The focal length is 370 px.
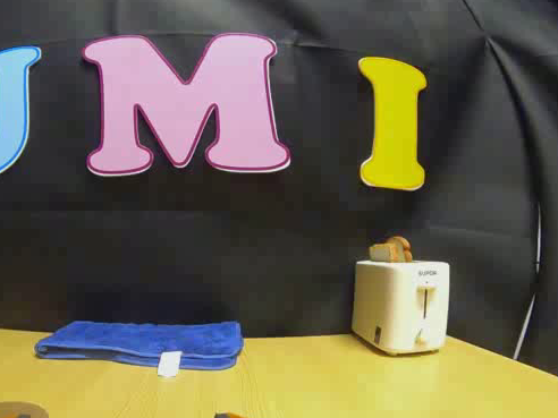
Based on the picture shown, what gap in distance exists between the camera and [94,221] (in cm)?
63.7

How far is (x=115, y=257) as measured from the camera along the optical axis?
25.74 inches

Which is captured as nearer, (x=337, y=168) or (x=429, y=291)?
(x=429, y=291)

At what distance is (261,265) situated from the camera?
2.382 feet

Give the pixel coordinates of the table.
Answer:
[416, 415]

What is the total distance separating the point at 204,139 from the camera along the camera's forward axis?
0.678m

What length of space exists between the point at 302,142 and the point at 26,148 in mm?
548

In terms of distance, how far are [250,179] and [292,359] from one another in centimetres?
38.0

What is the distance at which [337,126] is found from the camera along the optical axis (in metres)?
0.734

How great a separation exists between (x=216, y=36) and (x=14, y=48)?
42.7cm

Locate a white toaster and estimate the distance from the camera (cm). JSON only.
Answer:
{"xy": [400, 303], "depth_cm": 58.7}

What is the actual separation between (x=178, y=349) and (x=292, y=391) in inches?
9.02

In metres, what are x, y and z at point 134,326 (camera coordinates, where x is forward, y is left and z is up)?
(0.659, 0.284, -0.273)

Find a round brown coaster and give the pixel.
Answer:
(2, 411)

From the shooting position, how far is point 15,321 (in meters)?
0.602

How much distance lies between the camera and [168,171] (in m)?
0.666

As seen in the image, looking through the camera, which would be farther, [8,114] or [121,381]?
[8,114]

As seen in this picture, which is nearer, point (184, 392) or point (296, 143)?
point (184, 392)

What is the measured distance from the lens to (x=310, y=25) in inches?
27.95

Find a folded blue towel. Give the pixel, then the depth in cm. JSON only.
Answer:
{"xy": [141, 343], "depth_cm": 56.5}

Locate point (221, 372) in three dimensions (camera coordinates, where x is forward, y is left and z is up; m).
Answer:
(0.505, 0.073, -0.281)
